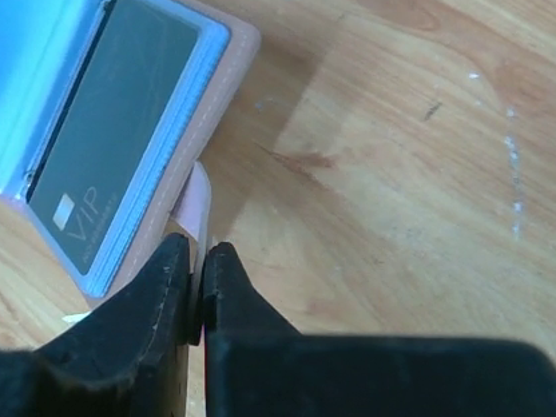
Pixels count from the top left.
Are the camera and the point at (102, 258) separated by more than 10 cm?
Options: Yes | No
Yes
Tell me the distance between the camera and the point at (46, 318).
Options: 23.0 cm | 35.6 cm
23.0 cm
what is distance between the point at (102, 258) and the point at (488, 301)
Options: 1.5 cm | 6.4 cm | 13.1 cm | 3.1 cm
13.1 cm
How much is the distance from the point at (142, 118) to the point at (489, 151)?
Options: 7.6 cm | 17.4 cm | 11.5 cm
11.5 cm
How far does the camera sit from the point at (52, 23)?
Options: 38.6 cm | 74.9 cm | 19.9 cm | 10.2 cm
19.9 cm
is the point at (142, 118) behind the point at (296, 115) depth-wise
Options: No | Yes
No
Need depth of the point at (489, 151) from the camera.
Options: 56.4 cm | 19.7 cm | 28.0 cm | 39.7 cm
19.7 cm
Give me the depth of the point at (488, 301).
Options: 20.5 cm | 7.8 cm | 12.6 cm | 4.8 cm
20.5 cm
